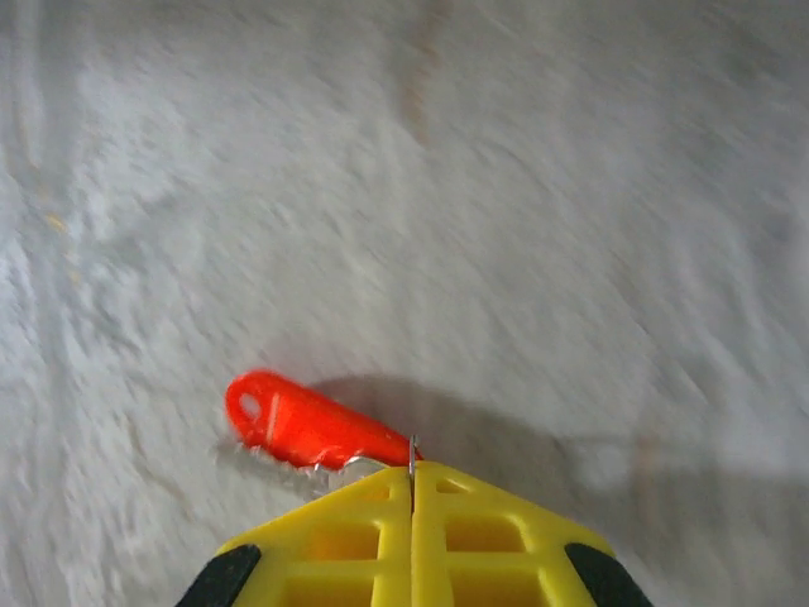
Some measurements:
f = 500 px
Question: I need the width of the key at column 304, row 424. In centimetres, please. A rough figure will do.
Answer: approximately 2 centimetres

